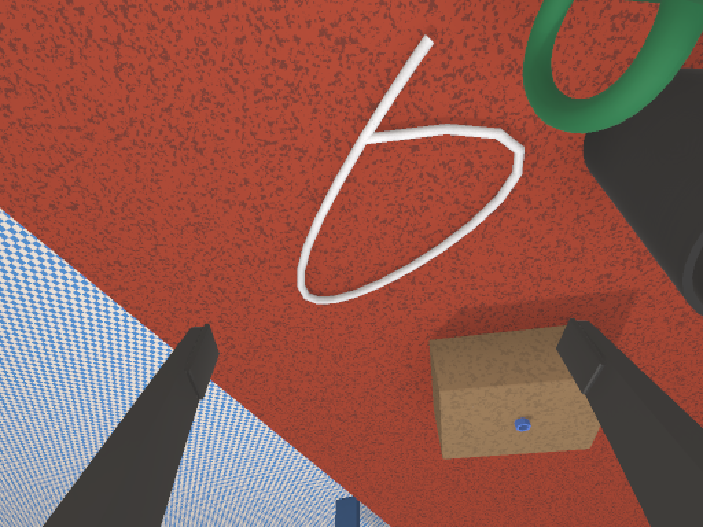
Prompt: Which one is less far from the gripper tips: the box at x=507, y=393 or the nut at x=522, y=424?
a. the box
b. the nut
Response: a.

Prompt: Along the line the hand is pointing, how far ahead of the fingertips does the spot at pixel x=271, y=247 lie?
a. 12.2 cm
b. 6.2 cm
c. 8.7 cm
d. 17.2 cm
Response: a.

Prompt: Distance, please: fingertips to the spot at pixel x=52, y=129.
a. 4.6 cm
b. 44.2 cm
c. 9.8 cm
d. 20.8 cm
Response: d.

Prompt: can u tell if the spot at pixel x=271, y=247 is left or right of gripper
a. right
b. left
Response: b.

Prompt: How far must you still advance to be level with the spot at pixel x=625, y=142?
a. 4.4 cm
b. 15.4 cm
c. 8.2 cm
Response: c.

